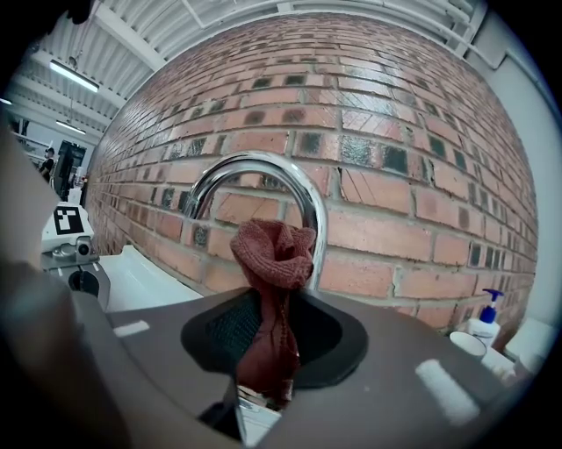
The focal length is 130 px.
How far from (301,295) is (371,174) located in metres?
0.19

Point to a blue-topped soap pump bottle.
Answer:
(484, 321)

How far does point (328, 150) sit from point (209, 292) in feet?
1.04

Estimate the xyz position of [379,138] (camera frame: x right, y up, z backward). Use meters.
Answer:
(0.165, 0.138, -0.168)

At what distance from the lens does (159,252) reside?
24.9 centimetres

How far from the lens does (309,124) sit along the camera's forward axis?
7.65 inches

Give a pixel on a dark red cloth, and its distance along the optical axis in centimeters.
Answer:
(273, 288), 9.0 centimeters

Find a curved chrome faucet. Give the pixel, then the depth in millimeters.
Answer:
(270, 162), 108 millimeters

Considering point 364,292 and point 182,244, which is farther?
point 182,244

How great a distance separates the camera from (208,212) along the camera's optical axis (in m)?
0.22

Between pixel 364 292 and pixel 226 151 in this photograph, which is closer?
pixel 364 292

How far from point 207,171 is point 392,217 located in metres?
0.24

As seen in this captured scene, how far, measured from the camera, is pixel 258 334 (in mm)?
85

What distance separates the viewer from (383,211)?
0.16 metres

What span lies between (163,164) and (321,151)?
0.39 m

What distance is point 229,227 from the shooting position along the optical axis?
20.9 centimetres

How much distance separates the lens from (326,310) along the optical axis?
0.06 m

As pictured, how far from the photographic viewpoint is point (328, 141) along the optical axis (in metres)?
0.19

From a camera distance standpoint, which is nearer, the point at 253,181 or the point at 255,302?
the point at 255,302

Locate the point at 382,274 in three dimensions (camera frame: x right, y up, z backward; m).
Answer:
(0.146, -0.074, -0.155)
